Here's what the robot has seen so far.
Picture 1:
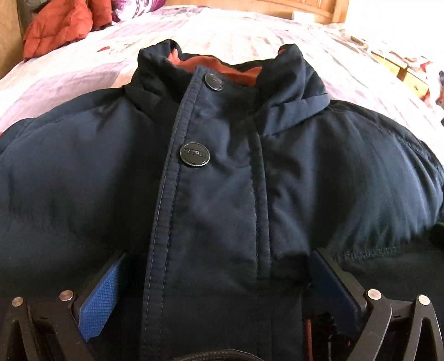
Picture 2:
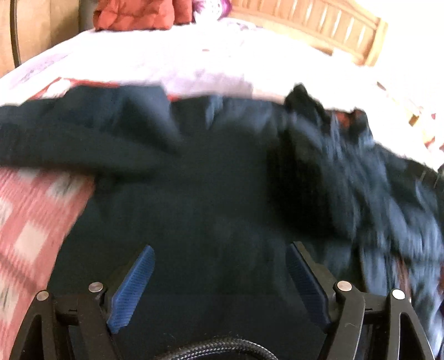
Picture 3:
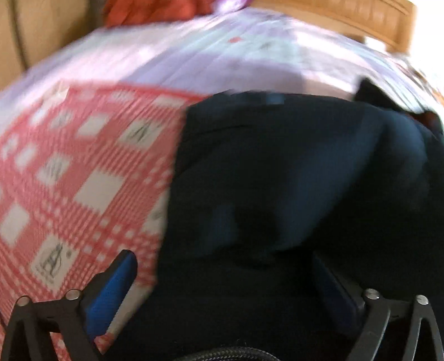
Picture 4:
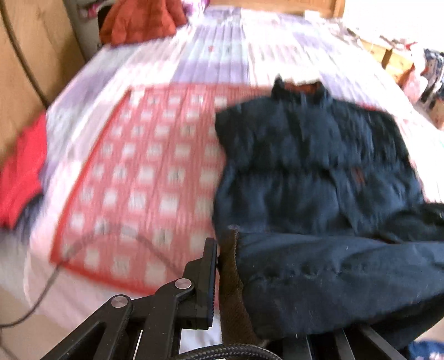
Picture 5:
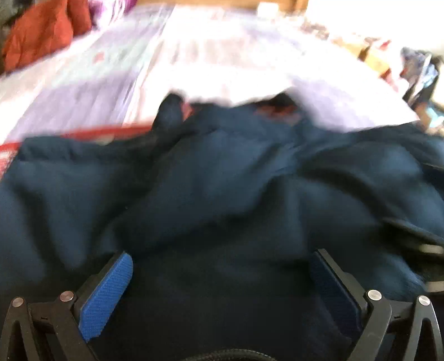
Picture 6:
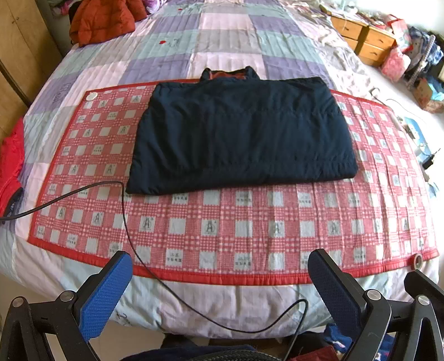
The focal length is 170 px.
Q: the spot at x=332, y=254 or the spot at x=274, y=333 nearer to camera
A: Looks like the spot at x=274, y=333.
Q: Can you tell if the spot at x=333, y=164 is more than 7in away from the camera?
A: Yes
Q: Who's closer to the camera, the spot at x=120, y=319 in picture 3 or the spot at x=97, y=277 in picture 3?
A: The spot at x=97, y=277 in picture 3 is closer.
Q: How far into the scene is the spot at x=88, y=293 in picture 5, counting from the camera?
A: Estimated at 2.1in.
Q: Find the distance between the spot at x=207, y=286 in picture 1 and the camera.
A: It's about 3.0in away.
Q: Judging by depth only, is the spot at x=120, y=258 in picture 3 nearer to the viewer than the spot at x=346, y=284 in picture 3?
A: No
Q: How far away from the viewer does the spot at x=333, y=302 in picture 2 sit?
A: It's roughly 2.0in from the lens.
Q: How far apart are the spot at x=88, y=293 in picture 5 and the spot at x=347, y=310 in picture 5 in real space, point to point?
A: It comes to 4.8in.
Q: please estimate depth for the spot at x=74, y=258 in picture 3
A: Roughly 4.6in.
